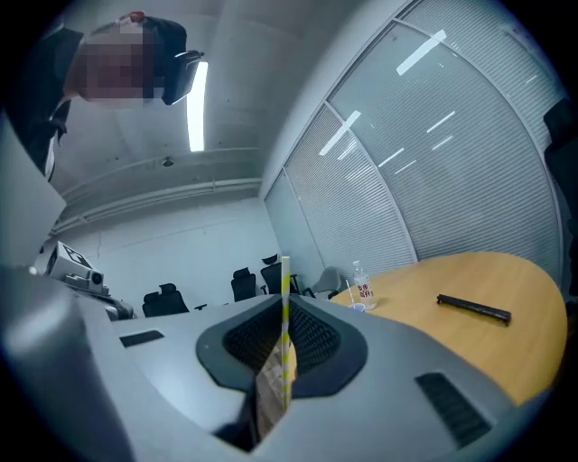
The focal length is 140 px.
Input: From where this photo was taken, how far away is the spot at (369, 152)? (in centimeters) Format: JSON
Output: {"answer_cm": 91.5}
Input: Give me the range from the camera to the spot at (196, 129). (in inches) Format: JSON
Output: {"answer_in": 50.6}
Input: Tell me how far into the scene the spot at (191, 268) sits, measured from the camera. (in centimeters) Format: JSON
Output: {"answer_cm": 220.7}
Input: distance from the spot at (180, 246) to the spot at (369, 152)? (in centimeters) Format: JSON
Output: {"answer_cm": 321.5}
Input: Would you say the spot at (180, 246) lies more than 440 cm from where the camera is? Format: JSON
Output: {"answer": false}
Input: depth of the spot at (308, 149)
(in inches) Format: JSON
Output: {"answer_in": 58.9}
